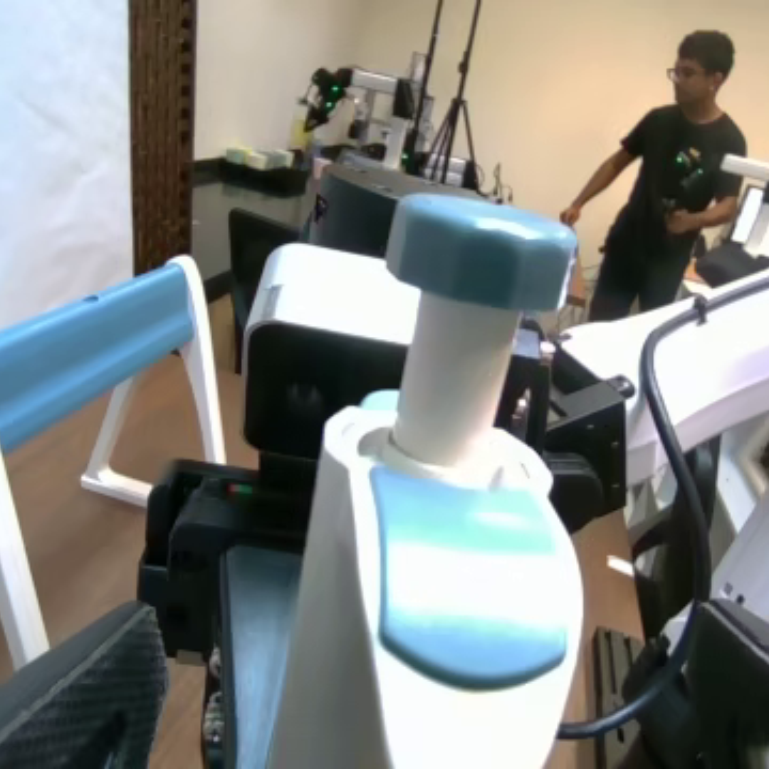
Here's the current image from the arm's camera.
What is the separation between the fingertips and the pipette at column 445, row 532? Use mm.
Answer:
I estimate 31 millimeters.
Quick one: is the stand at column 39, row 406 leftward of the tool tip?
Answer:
yes
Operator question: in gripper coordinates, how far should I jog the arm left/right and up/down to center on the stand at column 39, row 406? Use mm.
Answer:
Go 267 millimeters left and 142 millimeters down.
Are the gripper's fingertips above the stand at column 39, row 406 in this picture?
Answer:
No.
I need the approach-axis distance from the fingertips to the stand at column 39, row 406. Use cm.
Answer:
The stand at column 39, row 406 is 31.7 centimeters ahead.
